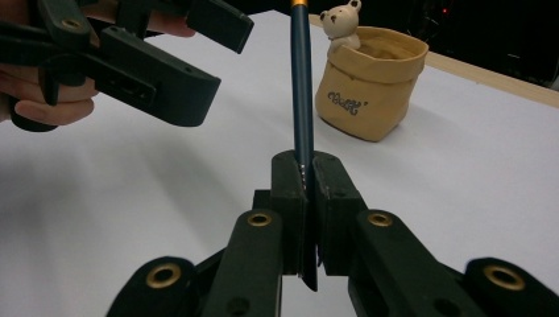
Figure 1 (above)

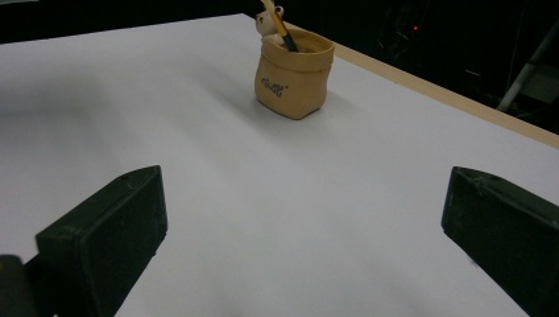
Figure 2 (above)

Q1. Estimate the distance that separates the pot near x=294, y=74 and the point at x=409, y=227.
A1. 17.6 centimetres.

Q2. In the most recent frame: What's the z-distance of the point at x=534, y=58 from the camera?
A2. 120.9 centimetres.

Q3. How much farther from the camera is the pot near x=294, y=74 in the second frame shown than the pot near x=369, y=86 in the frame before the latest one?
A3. 6.6 centimetres.

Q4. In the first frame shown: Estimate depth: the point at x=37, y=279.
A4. 16.6 centimetres.

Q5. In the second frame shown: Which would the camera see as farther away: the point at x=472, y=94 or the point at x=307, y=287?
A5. The point at x=472, y=94.

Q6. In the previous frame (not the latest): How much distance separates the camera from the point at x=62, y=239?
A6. 18.5 centimetres.

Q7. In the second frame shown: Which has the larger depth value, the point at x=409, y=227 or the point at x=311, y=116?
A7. The point at x=311, y=116.

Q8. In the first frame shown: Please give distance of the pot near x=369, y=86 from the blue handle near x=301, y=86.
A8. 14.6 centimetres.

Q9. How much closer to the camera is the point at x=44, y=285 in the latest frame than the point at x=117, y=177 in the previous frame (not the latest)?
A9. 17.5 centimetres.

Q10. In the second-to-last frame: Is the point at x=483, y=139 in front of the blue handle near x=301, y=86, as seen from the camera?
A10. No.

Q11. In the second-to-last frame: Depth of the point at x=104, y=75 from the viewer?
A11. 9.6 centimetres.

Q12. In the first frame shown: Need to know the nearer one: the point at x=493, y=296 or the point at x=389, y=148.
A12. The point at x=493, y=296.

